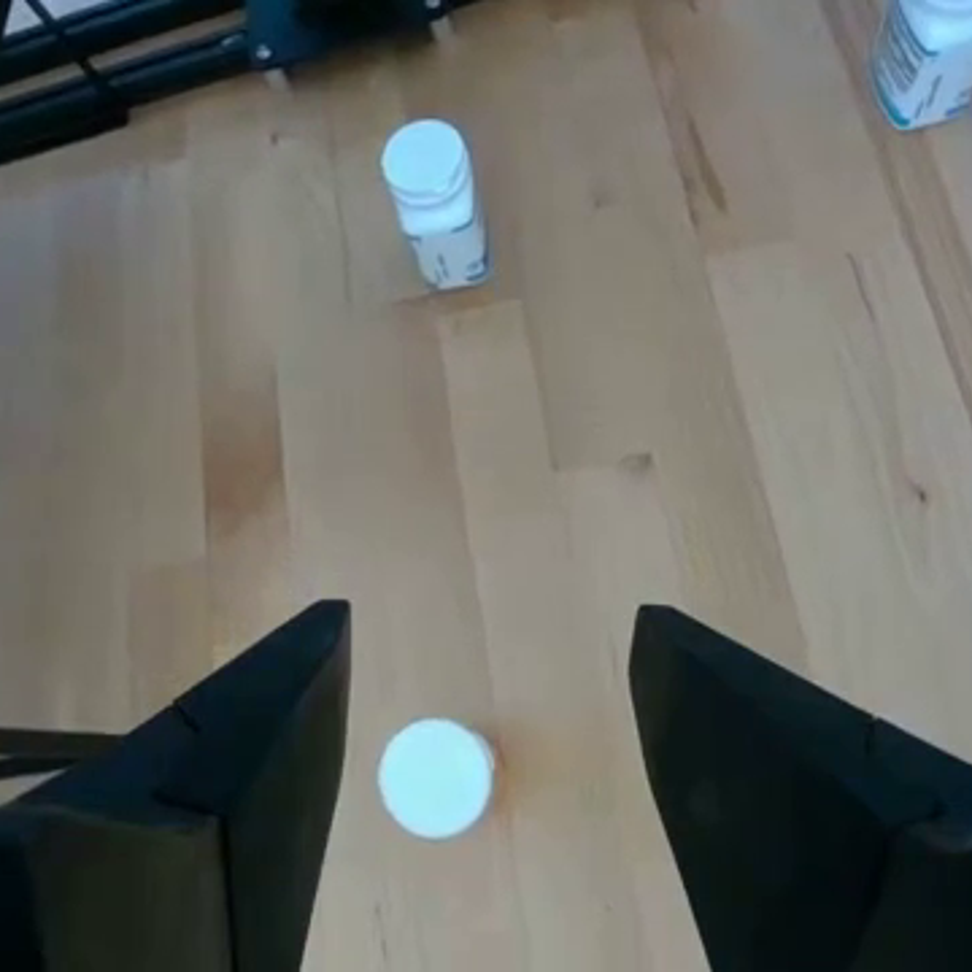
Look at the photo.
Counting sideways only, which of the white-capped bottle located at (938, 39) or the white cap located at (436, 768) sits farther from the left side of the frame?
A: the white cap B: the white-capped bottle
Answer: B
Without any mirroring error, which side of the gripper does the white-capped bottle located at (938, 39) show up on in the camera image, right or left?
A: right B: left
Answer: A
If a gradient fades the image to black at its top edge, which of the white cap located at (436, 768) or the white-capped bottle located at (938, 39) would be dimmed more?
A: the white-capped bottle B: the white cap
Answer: A
